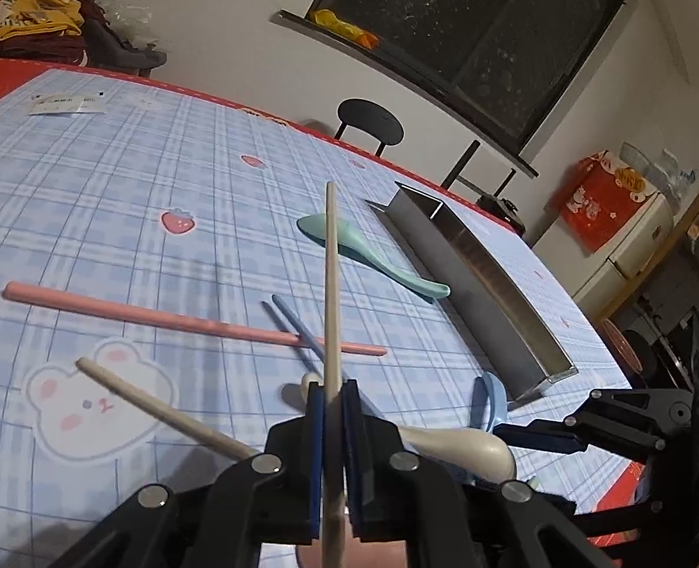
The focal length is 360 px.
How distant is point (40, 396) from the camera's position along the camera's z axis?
0.328 feet

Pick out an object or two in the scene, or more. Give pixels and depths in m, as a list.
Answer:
- beige chopstick [330,281]: 0.150 m
- steel tray [482,293]: 0.319 m

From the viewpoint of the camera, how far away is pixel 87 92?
30.3 cm

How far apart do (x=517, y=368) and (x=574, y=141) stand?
2.06 m

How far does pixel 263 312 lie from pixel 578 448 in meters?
0.21

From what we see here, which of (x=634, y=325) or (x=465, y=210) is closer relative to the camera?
(x=465, y=210)

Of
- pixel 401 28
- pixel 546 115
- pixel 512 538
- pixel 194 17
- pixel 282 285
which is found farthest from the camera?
pixel 546 115

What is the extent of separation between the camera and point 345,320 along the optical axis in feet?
0.80

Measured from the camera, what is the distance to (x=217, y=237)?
0.24 meters

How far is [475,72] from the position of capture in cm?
143.1

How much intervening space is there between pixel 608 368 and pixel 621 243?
1436mm

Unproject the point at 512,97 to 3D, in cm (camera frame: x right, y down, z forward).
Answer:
(86.2, -98.6, 158.6)

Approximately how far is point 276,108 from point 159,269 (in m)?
1.20

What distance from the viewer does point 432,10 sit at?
1160 millimetres

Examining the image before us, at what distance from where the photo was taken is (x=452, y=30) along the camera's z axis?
4.098 ft

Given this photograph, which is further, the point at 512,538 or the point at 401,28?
the point at 401,28

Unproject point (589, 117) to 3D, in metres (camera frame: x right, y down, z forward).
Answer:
(1.400, -0.985, 1.595)

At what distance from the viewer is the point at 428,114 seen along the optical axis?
1398mm
